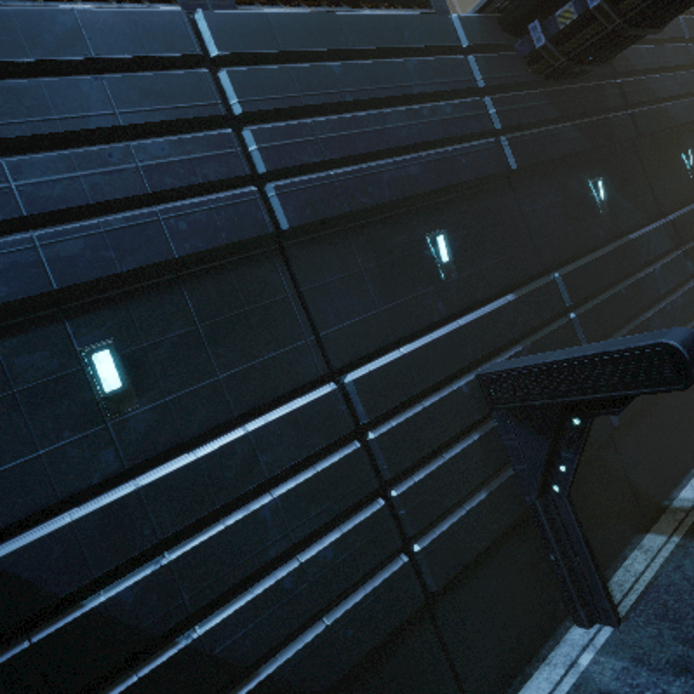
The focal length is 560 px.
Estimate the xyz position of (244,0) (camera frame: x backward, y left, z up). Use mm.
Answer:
(-9382, 1764, 5990)

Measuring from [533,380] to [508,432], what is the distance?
4.02 ft

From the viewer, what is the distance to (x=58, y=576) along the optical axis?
20.1 feet

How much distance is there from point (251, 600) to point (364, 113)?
7.83m

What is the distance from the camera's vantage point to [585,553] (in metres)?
9.73

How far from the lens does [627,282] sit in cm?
1335

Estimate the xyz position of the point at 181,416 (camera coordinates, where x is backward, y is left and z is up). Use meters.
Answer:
(-7.30, 2.13, -0.88)

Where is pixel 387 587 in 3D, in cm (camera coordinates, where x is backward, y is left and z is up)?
(-827, -59, -348)

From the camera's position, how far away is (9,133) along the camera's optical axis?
21.5 ft

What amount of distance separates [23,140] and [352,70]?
5.53m

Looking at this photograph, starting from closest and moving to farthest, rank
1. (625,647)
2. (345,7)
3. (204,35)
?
(204,35)
(625,647)
(345,7)

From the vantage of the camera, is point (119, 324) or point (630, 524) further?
point (630, 524)

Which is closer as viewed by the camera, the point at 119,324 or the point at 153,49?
the point at 119,324

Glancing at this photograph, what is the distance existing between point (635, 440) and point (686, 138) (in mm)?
10658

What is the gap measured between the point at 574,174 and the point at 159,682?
1299 centimetres

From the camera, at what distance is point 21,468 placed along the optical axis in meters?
6.28

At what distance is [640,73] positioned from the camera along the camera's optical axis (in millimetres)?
16045

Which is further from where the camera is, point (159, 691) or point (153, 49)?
point (153, 49)

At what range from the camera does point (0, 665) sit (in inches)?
227

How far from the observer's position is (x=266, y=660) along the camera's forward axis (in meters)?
7.30

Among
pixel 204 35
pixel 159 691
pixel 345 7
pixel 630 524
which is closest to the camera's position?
pixel 159 691

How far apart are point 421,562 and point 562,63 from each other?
1092 cm

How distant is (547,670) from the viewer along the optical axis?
9.54m
